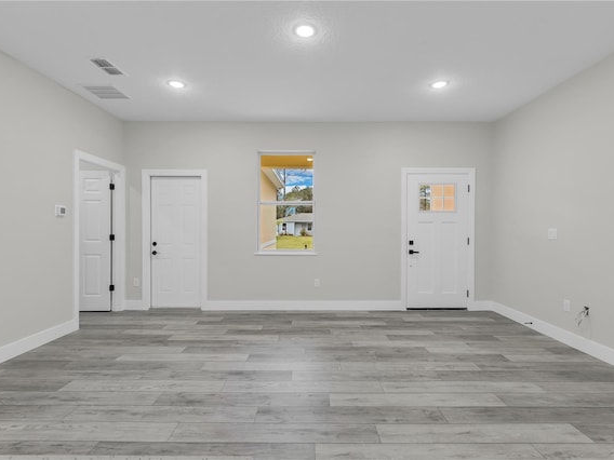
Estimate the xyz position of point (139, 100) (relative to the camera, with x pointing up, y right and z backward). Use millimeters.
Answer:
(1594, -2057, -4108)

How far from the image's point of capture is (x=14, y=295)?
3.14 meters

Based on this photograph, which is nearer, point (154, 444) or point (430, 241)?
point (154, 444)

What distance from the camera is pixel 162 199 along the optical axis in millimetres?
4998

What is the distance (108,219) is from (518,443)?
5.29m

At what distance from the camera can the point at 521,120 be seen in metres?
4.19

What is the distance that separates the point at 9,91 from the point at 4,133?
404mm

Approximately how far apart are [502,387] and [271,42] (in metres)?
3.30

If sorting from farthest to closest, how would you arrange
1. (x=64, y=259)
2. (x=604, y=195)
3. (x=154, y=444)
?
1. (x=64, y=259)
2. (x=604, y=195)
3. (x=154, y=444)

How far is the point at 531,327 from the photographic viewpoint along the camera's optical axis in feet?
12.9

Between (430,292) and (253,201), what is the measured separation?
117 inches

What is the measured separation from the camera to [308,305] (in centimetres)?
487

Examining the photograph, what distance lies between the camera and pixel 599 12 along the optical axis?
2333 millimetres

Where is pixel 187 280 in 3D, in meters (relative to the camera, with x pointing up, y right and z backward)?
(-0.76, -1.80, -5.00)

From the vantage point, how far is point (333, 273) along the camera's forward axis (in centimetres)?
491

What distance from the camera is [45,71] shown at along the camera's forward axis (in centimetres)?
339

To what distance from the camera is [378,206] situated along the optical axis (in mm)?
4882

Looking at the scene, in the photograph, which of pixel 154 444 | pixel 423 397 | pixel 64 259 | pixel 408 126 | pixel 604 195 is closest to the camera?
pixel 154 444

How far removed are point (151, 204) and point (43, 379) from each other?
112 inches

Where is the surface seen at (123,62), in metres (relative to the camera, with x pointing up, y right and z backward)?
(1.60, -1.74, -3.16)

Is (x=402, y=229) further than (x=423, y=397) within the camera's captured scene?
Yes

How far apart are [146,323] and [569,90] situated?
5.57 metres
